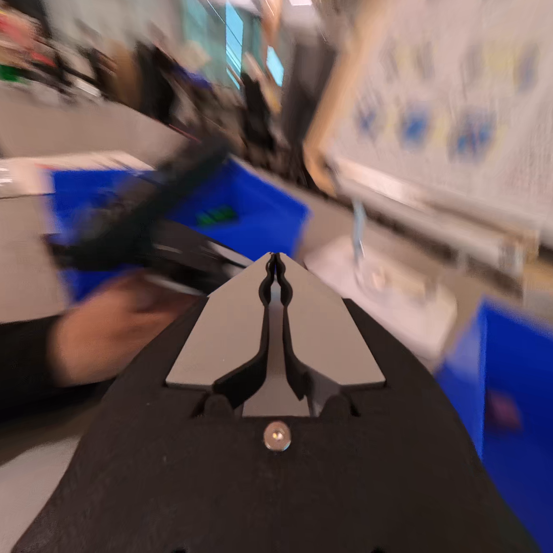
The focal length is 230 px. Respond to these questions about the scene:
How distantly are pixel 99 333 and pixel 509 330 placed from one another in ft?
1.16

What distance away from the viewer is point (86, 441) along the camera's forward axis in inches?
2.05

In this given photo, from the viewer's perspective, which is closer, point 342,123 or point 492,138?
point 492,138

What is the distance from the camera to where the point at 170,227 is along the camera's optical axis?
0.618ft

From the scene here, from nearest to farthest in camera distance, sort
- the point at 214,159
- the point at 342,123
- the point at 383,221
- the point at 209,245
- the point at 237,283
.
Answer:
the point at 237,283, the point at 214,159, the point at 209,245, the point at 342,123, the point at 383,221

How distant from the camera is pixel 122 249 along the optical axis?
0.468ft

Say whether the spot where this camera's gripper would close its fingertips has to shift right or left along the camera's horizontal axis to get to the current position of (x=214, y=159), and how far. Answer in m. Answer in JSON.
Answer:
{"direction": "left", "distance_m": 0.036}

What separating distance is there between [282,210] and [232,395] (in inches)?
13.75

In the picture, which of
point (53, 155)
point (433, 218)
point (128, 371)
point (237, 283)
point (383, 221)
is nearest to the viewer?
point (128, 371)

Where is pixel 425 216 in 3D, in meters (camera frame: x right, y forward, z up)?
(0.164, 0.256, 0.066)

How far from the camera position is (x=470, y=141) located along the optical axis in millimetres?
235

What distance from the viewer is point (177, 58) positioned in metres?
4.26

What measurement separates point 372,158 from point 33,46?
4.41 m

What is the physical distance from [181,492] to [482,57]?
15.14 inches

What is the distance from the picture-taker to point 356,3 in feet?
13.00

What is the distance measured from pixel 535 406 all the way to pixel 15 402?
438 mm

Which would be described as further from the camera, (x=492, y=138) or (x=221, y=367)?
(x=492, y=138)

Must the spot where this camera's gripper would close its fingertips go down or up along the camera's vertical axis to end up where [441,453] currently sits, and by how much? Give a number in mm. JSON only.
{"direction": "down", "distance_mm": 53}

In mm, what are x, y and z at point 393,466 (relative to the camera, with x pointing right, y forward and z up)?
(23, 45, -37)

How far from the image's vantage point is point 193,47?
174.65 inches

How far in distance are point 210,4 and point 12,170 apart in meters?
6.42

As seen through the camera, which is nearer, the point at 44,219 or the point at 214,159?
the point at 214,159

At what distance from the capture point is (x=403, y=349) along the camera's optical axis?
0.243 ft

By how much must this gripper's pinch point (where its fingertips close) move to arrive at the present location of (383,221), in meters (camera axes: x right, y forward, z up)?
(0.390, 0.693, 0.188)

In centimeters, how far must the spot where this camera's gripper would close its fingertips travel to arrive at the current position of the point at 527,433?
33.3

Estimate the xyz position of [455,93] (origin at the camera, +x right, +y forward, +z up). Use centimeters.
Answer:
(18.6, 24.1, 19.0)

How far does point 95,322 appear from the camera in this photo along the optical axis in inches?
6.19
